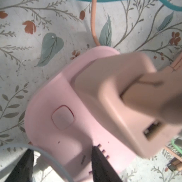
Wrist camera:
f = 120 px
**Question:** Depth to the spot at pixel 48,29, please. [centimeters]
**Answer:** 10.5 cm

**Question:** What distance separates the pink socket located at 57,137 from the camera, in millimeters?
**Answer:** 89 mm

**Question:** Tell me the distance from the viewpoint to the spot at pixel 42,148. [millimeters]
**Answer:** 85 mm

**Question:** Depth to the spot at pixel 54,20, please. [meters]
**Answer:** 0.106 m

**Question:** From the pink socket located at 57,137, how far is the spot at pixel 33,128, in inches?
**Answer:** 0.8 in

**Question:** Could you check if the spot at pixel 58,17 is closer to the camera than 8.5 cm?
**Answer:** no

